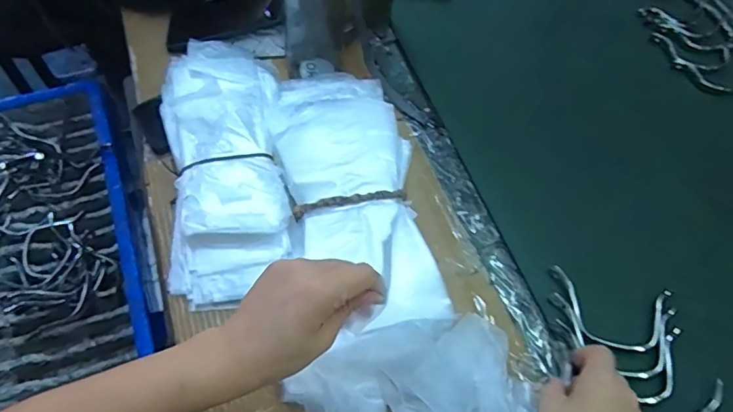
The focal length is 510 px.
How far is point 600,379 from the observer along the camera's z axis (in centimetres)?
41.4

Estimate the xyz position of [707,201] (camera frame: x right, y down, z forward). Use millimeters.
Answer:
(409, -5, 608)

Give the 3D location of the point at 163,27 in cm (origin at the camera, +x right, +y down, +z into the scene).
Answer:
(-28.1, -24.7, 70.2)

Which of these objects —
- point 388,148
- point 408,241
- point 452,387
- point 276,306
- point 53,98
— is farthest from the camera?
point 53,98

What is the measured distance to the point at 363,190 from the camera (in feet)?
1.704

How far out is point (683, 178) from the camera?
627mm

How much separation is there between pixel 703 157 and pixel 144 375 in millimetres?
661

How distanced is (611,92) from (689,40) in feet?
0.472

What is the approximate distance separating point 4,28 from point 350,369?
103.6 cm

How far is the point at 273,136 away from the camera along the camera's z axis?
21.93 inches

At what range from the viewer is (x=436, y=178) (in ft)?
1.948

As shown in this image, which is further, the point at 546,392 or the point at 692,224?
the point at 692,224

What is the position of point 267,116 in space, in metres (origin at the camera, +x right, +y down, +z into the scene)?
(-0.113, -0.102, 0.580)

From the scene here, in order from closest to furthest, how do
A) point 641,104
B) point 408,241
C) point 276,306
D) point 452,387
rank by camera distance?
point 276,306
point 452,387
point 408,241
point 641,104

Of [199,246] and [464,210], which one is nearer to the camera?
[199,246]

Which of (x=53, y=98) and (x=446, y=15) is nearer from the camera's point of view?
(x=446, y=15)

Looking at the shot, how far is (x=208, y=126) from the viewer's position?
0.558 metres

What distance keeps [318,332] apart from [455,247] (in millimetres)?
241

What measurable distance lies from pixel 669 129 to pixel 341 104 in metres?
0.426

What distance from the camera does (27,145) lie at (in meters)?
0.836

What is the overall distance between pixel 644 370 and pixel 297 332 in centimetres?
35.6

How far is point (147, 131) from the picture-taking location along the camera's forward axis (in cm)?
61.6

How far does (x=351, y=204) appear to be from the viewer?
1.686ft
